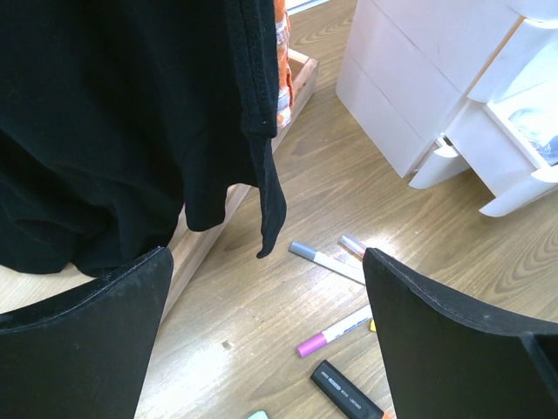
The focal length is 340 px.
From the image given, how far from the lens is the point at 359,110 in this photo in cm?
46.5

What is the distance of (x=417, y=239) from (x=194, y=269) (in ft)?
0.86

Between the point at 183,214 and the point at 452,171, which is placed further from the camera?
the point at 452,171

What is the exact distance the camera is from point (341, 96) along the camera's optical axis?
0.49 meters

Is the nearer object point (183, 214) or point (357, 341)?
point (357, 341)

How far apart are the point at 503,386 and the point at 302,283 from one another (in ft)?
1.08

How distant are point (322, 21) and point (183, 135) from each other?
45.5cm

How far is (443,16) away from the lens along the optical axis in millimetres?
293

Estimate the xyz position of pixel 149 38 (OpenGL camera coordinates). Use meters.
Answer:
(-0.061, 0.081, -0.157)

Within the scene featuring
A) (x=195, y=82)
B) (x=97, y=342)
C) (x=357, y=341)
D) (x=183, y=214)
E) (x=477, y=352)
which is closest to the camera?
(x=477, y=352)

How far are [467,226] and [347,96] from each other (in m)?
0.23

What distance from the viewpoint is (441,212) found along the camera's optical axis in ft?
1.41

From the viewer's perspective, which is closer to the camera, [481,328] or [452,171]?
[481,328]

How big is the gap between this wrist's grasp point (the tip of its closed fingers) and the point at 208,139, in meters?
0.11

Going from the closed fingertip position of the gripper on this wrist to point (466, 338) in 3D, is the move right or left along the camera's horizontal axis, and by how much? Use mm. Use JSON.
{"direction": "right", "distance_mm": 43}

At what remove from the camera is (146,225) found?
30.4cm

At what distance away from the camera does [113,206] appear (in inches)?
10.48

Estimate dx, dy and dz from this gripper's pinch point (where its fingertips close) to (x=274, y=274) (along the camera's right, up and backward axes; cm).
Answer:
(-0.2, -5.0, -23.7)

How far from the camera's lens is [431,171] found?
403mm

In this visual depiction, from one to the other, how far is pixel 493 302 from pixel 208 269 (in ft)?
1.07

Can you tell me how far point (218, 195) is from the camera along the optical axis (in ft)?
0.97

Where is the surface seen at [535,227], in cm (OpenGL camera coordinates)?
(32.2, -1.7, -42.7)

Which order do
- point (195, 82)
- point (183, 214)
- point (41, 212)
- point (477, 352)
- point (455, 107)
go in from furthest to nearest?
point (183, 214) > point (455, 107) > point (41, 212) > point (195, 82) > point (477, 352)

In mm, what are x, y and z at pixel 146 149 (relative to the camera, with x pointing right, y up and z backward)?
(-96, 45, -242)

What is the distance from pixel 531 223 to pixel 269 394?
38.1 cm

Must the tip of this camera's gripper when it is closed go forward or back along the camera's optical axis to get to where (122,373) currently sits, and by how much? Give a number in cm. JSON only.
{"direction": "back", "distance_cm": 4.5}

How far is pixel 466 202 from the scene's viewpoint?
437mm
